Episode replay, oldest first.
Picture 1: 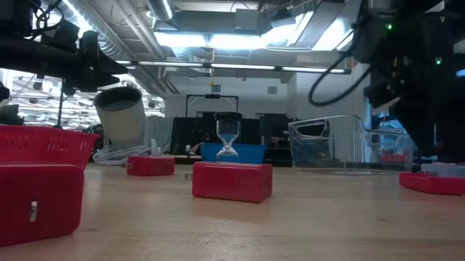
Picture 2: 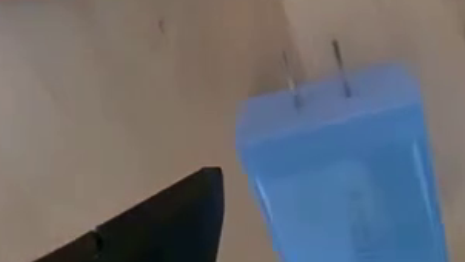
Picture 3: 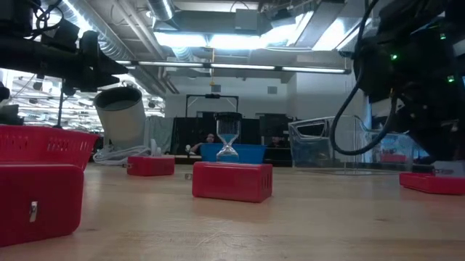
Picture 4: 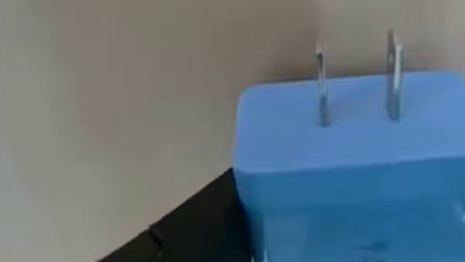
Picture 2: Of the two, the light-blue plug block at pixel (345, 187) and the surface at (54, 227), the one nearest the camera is the light-blue plug block at pixel (345, 187).
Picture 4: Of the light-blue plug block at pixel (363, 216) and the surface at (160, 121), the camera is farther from the surface at (160, 121).
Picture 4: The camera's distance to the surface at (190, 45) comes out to 10.5 centimeters.
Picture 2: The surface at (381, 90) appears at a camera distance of 11.3 centimeters.
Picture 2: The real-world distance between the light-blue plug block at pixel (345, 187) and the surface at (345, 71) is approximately 3.9 centimeters.
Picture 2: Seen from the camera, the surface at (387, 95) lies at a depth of 10.8 centimeters.
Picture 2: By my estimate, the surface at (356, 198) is 11.0 centimeters from the camera.
